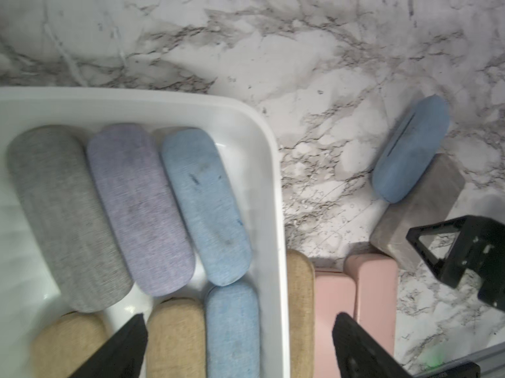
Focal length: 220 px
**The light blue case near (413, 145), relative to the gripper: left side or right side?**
The answer is right.

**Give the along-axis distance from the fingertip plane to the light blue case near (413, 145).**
22.4 cm from the fingertips.

